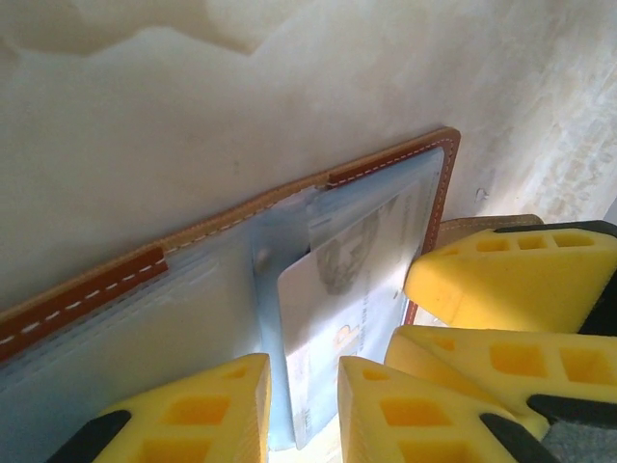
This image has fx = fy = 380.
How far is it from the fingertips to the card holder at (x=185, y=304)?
35 mm
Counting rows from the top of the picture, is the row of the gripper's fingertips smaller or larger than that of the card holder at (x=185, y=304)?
larger
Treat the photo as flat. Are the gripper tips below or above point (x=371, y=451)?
above
